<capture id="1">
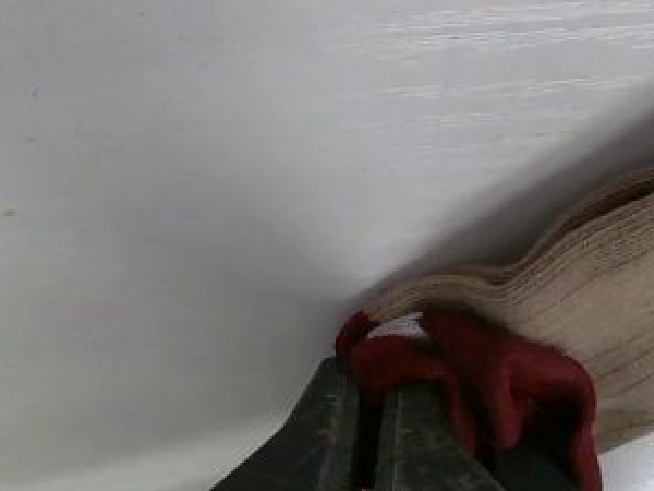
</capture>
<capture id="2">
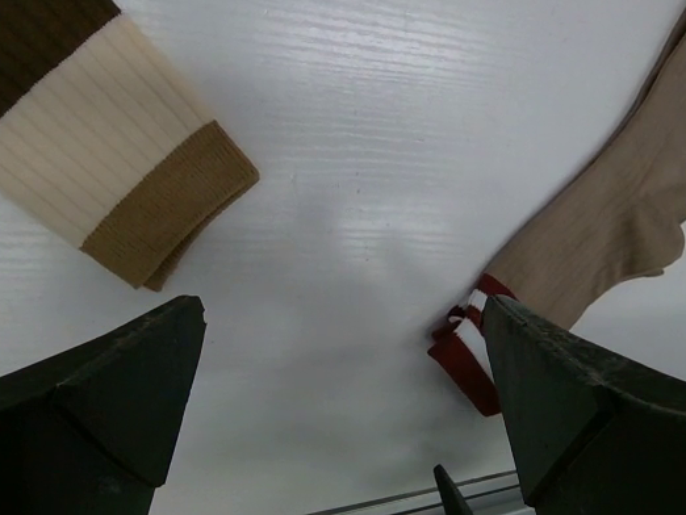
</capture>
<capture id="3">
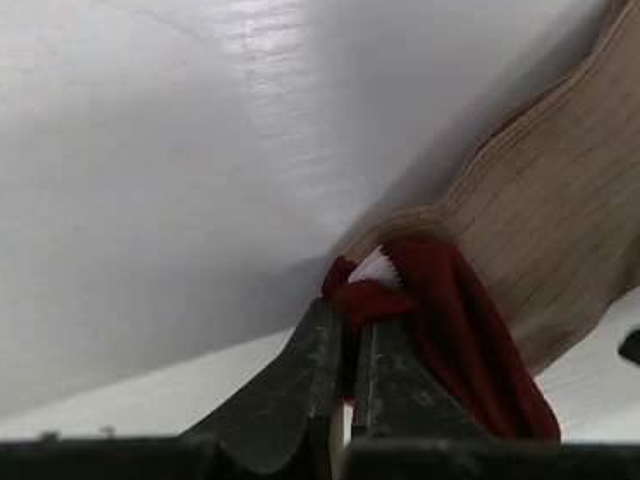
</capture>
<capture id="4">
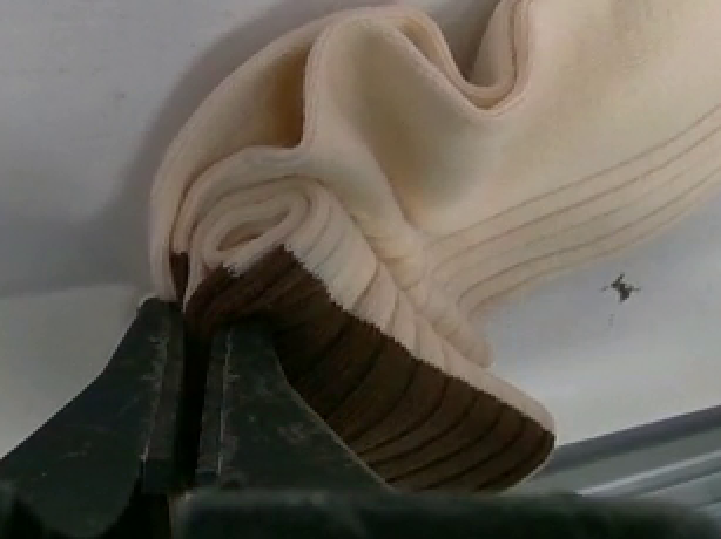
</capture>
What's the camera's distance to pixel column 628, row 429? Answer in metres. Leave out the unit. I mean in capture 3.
0.229

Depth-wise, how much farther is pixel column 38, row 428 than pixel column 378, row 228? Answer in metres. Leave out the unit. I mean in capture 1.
0.024

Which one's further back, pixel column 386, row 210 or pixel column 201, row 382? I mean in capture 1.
pixel column 201, row 382

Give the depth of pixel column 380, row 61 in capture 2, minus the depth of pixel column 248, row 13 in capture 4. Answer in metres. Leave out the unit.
0.100

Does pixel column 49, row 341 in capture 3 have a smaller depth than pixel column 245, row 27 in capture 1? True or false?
False.

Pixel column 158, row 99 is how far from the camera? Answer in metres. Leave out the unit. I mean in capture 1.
0.106

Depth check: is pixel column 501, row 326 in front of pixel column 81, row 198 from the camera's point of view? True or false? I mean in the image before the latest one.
False.

